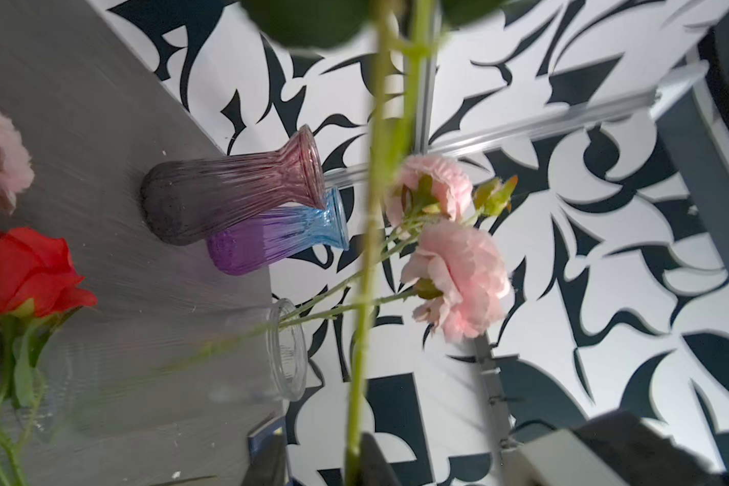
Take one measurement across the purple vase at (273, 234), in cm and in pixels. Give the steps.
True size ≈ 23.0 cm
Edge pixels: (208, 251), (345, 216)
Size in the image = √((345 − 208)² + (251 − 216)²) = 141 px
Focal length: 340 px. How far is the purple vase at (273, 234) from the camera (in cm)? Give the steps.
Depth = focal length × true size ÷ size in the image = 340 × 23.0 ÷ 141 = 55.5 cm
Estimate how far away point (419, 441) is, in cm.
73.6
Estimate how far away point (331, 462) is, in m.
0.767
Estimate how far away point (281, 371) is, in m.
0.231
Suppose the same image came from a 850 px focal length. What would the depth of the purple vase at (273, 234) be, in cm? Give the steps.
Depth = focal length × true size ÷ size in the image = 850 × 23.0 ÷ 141 = 138.7 cm
